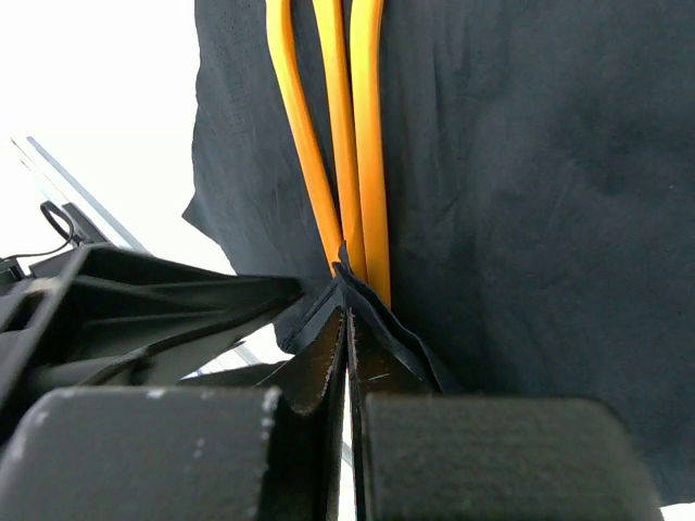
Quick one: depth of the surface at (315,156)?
About 14.4 centimeters.
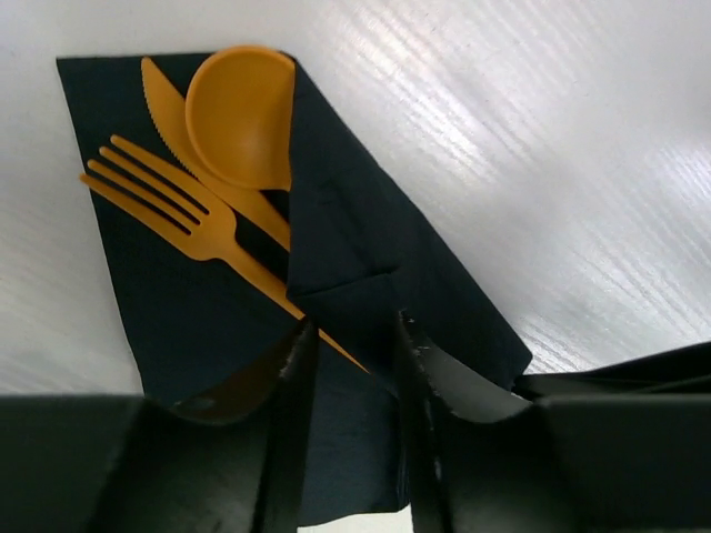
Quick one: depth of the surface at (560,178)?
About 17.6 centimeters.
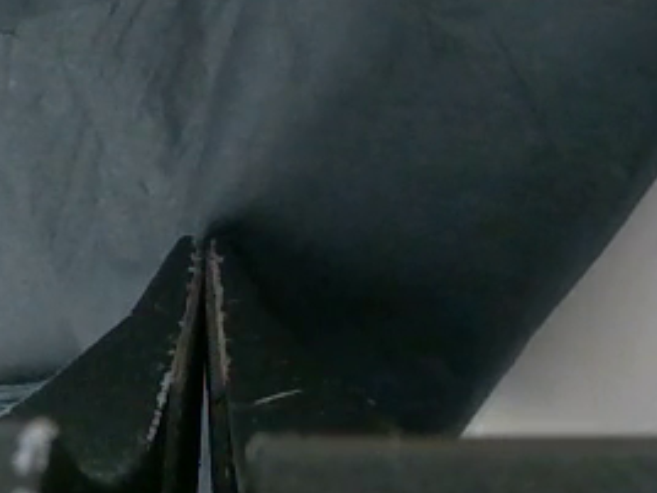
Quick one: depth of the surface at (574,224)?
About 13.0 centimeters.
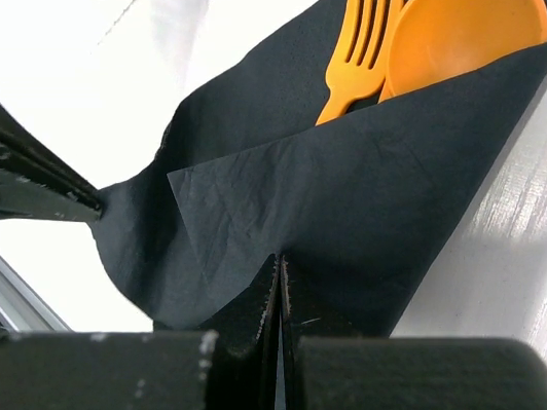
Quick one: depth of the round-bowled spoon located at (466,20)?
About 12.0 centimeters.
